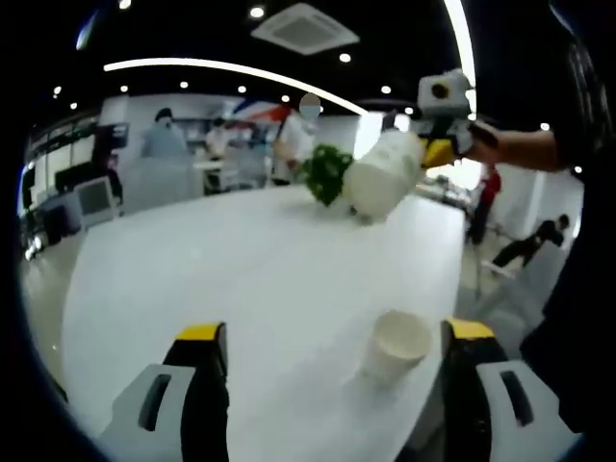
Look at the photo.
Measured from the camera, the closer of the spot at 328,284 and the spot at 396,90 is the spot at 328,284.
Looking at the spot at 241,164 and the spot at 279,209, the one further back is the spot at 241,164.
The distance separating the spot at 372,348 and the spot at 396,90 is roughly 197.5 inches.
